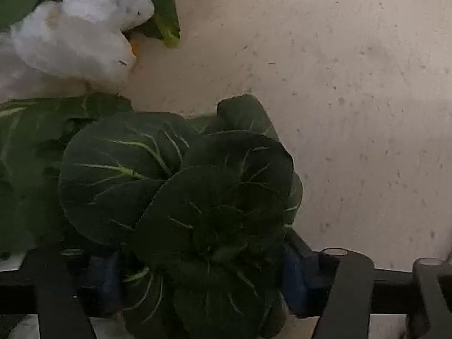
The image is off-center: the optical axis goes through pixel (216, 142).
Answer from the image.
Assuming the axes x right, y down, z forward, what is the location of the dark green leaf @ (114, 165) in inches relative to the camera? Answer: (-1.0, 0.3, 4.4)
